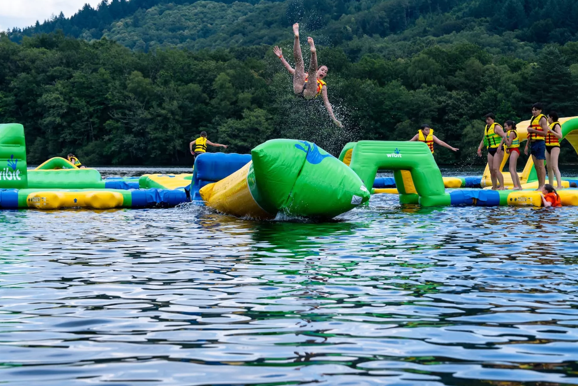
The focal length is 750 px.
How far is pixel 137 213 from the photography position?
12.7 meters

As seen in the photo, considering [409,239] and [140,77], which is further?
[140,77]

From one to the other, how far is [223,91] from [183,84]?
5919mm

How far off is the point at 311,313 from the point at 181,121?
6068 cm

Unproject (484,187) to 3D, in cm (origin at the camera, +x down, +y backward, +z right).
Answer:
(-12, -1810, 471)

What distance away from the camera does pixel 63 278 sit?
5.71 metres

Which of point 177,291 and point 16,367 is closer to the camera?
point 16,367

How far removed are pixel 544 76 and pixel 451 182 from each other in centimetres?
3864

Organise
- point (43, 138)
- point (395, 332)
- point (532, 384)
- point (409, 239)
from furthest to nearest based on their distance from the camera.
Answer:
point (43, 138) > point (409, 239) > point (395, 332) > point (532, 384)

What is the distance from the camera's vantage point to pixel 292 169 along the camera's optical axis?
1032 centimetres

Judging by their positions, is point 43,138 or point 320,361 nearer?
point 320,361

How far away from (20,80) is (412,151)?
63.1 m

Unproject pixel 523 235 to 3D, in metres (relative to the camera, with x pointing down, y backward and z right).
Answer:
(0.49, -8.64, 2.69)

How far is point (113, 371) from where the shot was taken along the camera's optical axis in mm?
3295

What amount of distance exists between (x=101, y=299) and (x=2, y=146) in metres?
10.2

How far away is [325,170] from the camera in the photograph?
10500 millimetres

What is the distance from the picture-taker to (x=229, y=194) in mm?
11598

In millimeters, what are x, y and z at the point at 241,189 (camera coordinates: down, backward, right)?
(-55, -11139, -707)

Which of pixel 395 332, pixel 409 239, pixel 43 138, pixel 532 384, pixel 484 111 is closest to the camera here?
pixel 532 384

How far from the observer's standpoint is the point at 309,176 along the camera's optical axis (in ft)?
34.0

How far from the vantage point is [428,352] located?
11.7ft

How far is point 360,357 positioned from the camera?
348cm

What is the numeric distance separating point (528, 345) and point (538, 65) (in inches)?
2278
